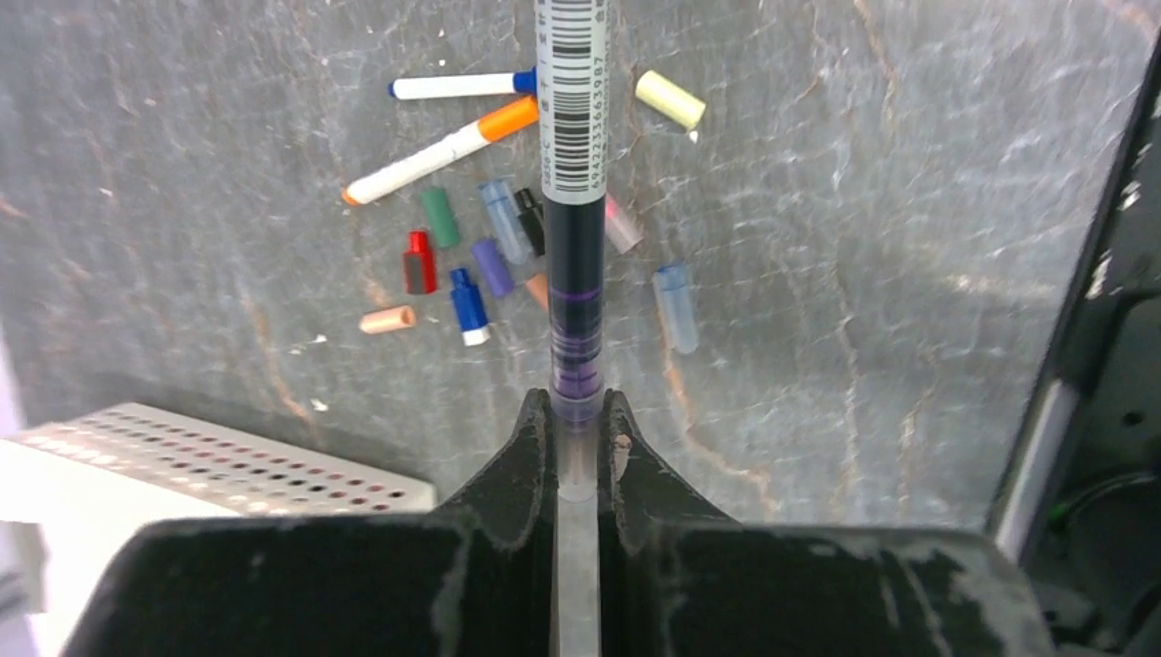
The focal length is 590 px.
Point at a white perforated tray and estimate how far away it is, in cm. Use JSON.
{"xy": [263, 478], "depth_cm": 35.5}
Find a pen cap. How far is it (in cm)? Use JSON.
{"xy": [671, 279], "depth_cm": 28.1}
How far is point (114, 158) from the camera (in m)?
0.383
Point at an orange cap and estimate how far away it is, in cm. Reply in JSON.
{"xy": [518, 115], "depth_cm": 28.2}
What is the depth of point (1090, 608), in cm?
25.7
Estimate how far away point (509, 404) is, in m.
0.339
